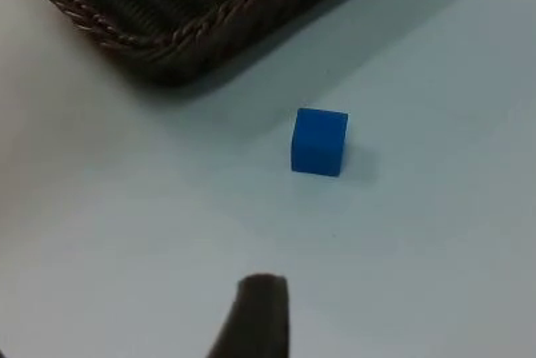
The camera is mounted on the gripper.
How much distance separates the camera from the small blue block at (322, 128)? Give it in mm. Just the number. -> 465
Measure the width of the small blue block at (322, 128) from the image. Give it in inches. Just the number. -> 1
